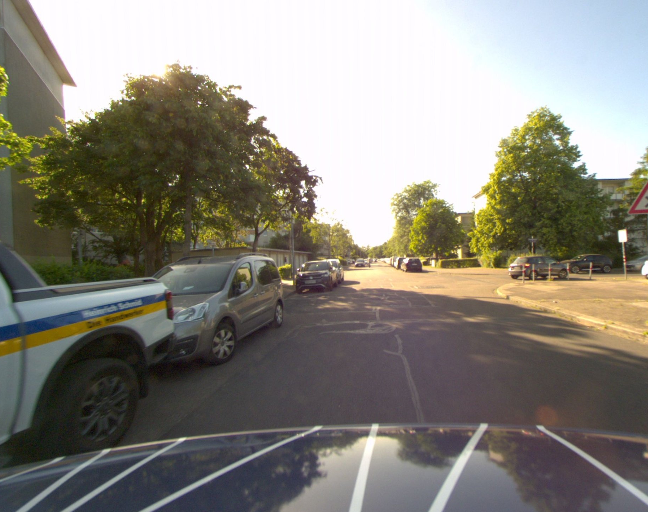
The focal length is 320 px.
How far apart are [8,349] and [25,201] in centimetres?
2441

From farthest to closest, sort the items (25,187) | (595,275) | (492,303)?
1. (25,187)
2. (595,275)
3. (492,303)

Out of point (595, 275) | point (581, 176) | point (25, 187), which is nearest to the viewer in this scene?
point (595, 275)

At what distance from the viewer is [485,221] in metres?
35.4

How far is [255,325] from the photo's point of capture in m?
6.49

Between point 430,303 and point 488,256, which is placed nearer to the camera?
point 430,303

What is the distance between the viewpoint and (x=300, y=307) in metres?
12.3

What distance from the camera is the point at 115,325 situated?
3.21 metres

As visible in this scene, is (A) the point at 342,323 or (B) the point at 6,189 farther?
(B) the point at 6,189

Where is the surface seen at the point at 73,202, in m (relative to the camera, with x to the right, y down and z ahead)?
(-11.82, -2.56, 17.88)

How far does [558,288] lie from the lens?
12.5 m

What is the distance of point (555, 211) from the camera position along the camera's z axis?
94.9ft

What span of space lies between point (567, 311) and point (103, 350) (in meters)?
9.79

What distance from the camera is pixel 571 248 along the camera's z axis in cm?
2819

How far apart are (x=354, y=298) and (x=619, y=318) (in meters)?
8.88

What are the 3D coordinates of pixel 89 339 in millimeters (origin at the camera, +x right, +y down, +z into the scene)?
(-1839, 680, 2924)

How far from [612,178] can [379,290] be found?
155 ft

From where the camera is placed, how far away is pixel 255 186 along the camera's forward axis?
14402 millimetres

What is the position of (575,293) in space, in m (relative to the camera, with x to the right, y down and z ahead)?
(9.62, 1.41, 10.81)

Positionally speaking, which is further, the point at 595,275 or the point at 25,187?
the point at 25,187

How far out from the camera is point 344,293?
50.8 feet

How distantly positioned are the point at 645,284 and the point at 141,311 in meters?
17.6

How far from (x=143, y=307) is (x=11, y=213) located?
21663 millimetres
